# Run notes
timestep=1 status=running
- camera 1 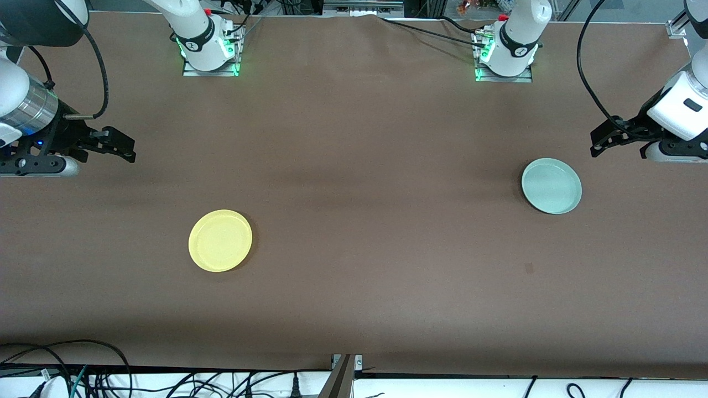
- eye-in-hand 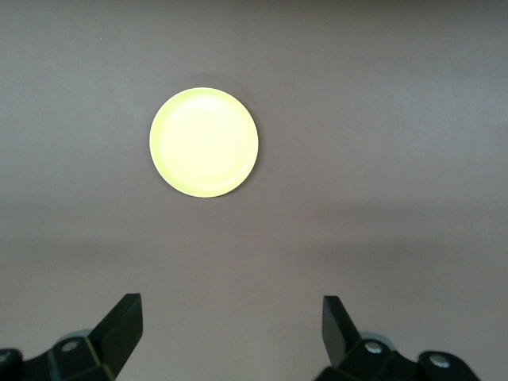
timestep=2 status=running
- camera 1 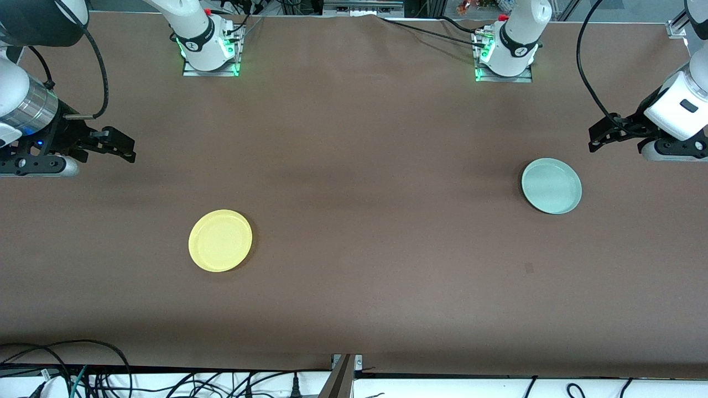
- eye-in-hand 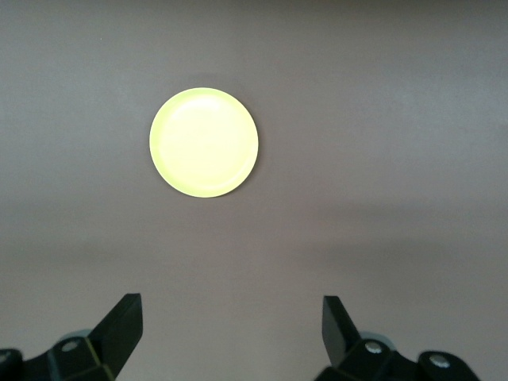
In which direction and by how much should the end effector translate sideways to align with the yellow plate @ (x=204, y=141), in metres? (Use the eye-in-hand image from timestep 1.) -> 0.075 m left, approximately.
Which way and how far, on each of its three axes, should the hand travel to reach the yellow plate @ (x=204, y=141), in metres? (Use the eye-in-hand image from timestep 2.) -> Travel 0.075 m left, 0.103 m up and 0.386 m forward.
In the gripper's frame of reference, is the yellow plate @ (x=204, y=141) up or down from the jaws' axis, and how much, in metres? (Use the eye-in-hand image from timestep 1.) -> Target offset 0.103 m up.
